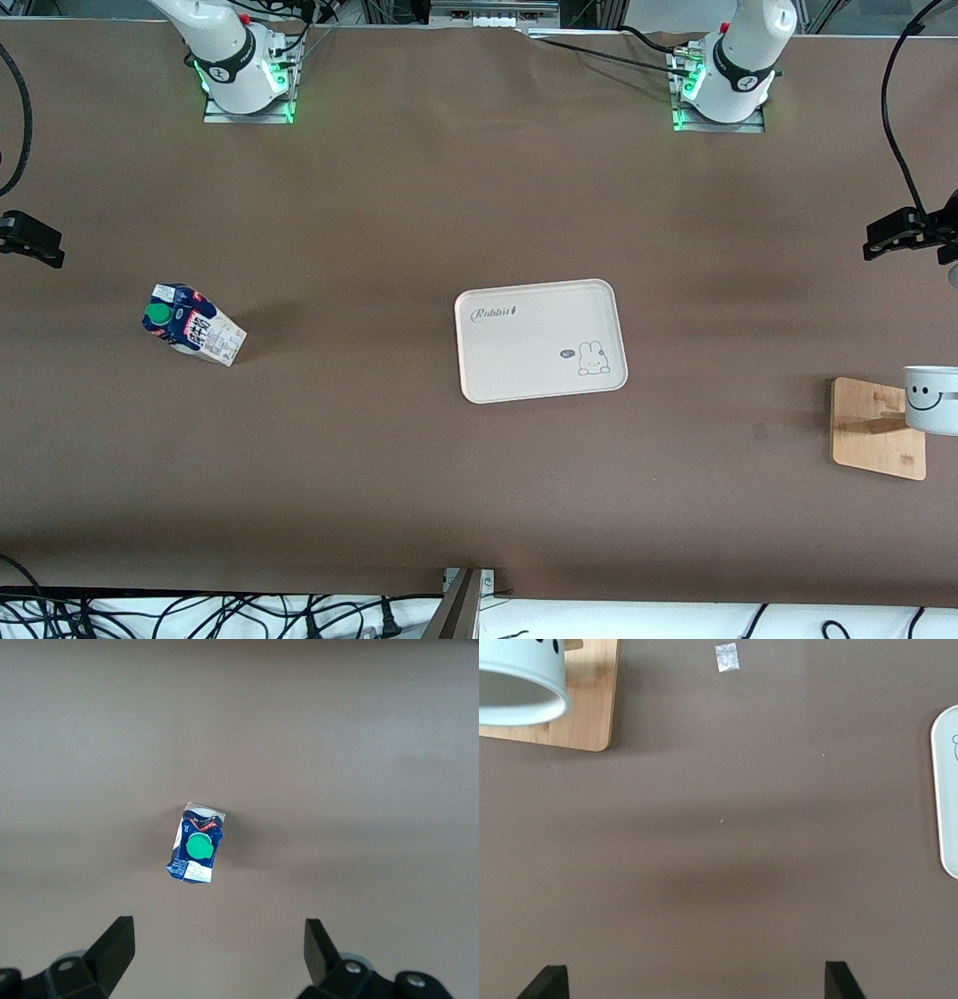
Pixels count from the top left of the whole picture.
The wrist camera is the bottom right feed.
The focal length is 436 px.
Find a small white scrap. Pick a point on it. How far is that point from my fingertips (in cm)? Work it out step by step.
Where the fingertips would meet: pixel (699, 972), depth ≈ 16.4 cm
Small white scrap: pixel (726, 658), depth ≈ 50.2 cm
Ahead = object depth - fingertip depth = 50.2 - 16.4 = 33.8 cm
Right of the fingertips ≈ 1.0 cm
Down from the fingertips ≈ -23.5 cm
Total distance = √(ahead² + right² + down²) = √(33.8² + 1.0² + (-23.5)²) = 41.2 cm
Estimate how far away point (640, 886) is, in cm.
55.1
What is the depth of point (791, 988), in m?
0.580
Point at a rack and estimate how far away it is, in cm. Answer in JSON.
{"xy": [588, 680], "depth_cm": 49.6}
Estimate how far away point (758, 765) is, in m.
0.526
